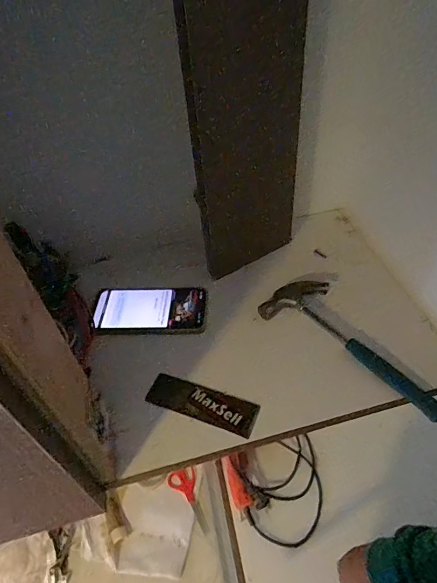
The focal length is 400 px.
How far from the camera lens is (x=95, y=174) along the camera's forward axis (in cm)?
55.7

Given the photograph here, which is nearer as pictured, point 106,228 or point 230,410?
point 230,410

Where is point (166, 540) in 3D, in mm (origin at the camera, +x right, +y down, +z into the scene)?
(-120, 568, 911)

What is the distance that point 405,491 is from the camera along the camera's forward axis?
0.846m

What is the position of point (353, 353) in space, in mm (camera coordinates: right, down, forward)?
(169, 78, 497)

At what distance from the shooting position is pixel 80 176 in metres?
0.551

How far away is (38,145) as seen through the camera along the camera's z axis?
51.4 cm

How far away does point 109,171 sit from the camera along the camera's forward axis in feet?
1.838

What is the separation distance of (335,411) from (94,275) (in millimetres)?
378

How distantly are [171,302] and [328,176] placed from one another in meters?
0.381

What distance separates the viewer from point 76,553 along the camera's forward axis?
2.908 ft

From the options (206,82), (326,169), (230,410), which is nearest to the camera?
(230,410)

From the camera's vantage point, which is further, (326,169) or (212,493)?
(212,493)

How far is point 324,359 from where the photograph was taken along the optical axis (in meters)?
0.512

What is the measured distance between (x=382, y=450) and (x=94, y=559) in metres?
0.681

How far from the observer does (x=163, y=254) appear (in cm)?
59.5

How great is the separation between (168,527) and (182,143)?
2.769 ft

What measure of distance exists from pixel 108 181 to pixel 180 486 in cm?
76.1

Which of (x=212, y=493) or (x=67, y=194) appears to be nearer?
(x=67, y=194)

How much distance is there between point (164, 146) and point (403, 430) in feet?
2.487

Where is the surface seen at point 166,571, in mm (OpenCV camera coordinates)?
(-114, 609, 867)

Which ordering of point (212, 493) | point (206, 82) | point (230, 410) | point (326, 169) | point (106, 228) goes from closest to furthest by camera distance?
point (230, 410) < point (206, 82) < point (106, 228) < point (326, 169) < point (212, 493)

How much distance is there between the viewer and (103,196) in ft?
1.864
